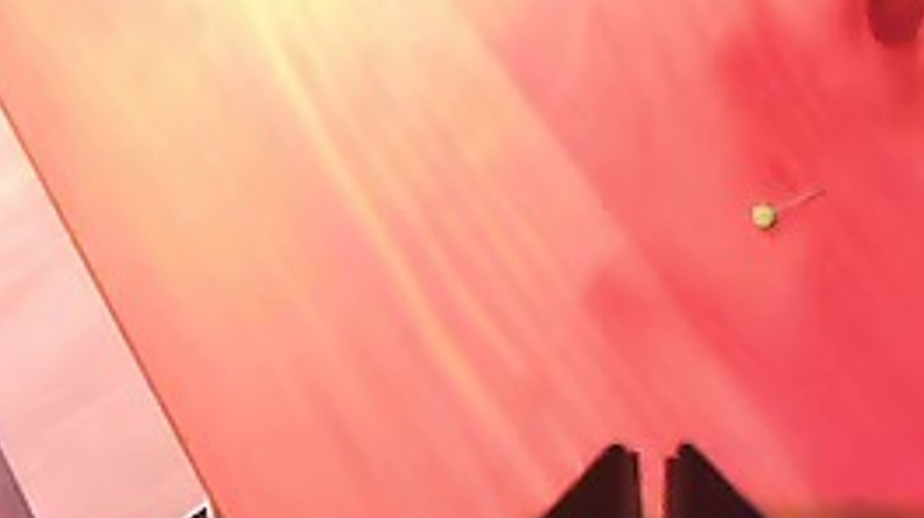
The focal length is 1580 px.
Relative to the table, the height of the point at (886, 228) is 0 millimeters.
